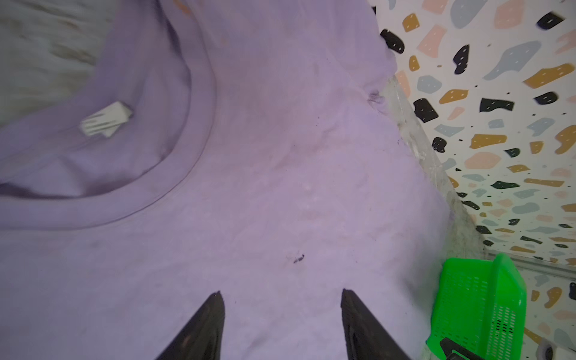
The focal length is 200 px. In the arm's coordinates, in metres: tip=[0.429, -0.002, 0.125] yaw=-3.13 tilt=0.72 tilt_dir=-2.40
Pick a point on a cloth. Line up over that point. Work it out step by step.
Cloth: at (259, 190)
Spot straight below the gripper: (214, 246)
Error right in the picture ≈ 0.045 m
Error up in the picture ≈ 0.048 m
Picture right, in the arm's axes = (cos(yaw), sin(yaw)) = (cos(-3.13), sin(-3.13)) = (-1.000, -0.012)
Picture up, in the arm's axes = (-sin(yaw), cos(yaw)) = (0.012, -1.000)
Move = error right × picture right + error up × picture up = 0.045 × (-1.000, -0.012) + 0.048 × (0.012, -1.000) = (-0.044, -0.049) m
Target = tip + move = (0.429, -0.002) + (-0.044, -0.049) = (0.385, -0.051) m
Length of the move = √((-0.044)² + (-0.049)²) = 0.066 m
Lined up already (within 0.02 m)? 0.066 ≥ 0.02, so no
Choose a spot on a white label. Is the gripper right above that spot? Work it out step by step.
White label: at (103, 123)
Spot straight below the gripper: (214, 246)
Error right in the picture ≈ -0.078 m
Error up in the picture ≈ 0.094 m
Picture right, in the arm's axes = (cos(yaw), sin(yaw)) = (cos(-3.13), sin(-3.13)) = (-1.000, -0.012)
Picture up, in the arm's axes = (-sin(yaw), cos(yaw)) = (0.012, -1.000)
Move = error right × picture right + error up × picture up = -0.078 × (-1.000, -0.012) + 0.094 × (0.012, -1.000) = (0.079, -0.093) m
Target = tip + move = (0.429, -0.002) + (0.079, -0.093) = (0.508, -0.095) m
Length of the move = √(0.079² + (-0.093)²) = 0.122 m
Lined up (within 0.02 m)? 0.122 ≥ 0.02, so no
